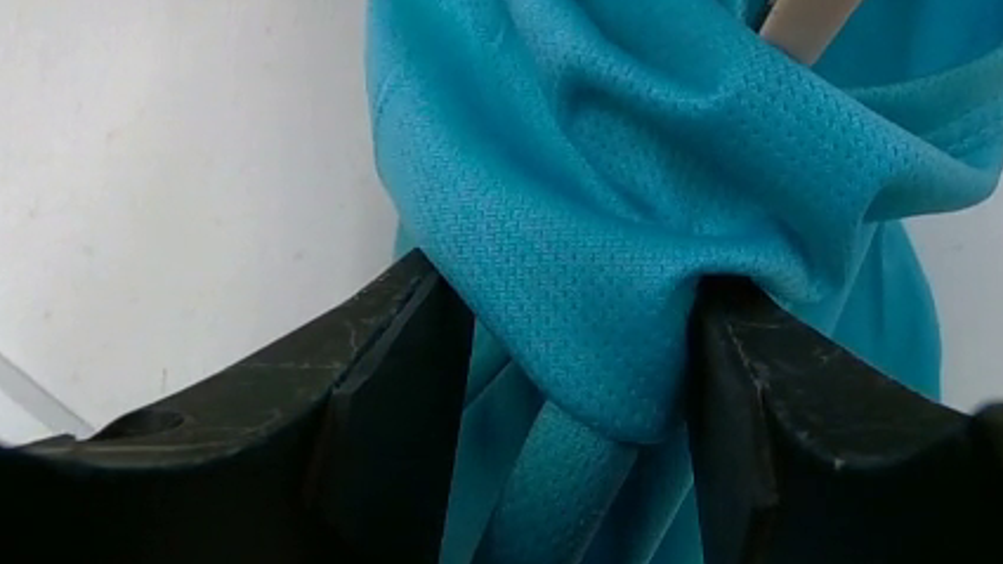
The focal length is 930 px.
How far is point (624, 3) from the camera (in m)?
0.129
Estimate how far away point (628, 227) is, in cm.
11.2
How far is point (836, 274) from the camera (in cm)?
11.9
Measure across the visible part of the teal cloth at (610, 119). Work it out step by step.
True size ≈ 8.3 cm
Opposite edges: (369, 49), (927, 211)
Size in pixels = √((927 − 369)² + (211 − 49)²) = 581 px
